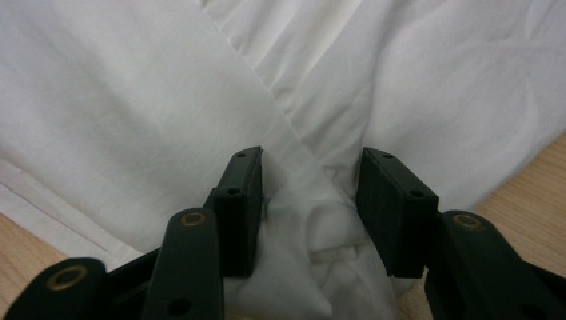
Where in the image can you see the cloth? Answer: [314, 234]
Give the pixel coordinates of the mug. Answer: can't see any mug
